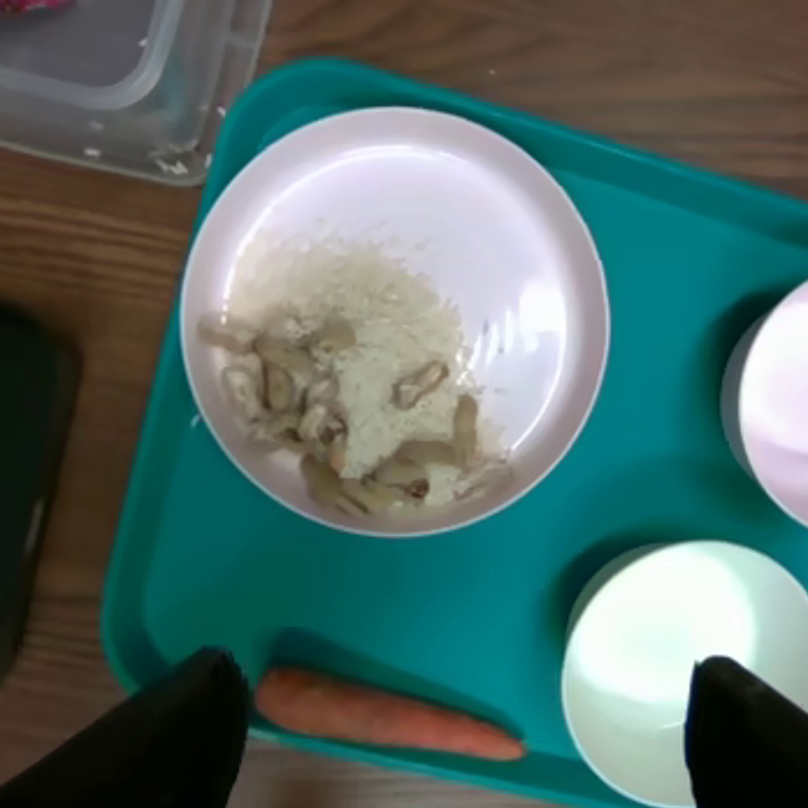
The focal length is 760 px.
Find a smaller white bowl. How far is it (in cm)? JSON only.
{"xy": [686, 602], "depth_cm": 36.0}
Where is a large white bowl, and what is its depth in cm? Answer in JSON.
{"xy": [402, 177], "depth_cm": 33.7}
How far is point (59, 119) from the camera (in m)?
0.30
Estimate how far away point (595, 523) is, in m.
0.36
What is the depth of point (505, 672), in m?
0.36
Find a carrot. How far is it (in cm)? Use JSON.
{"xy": [319, 707], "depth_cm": 32.9}
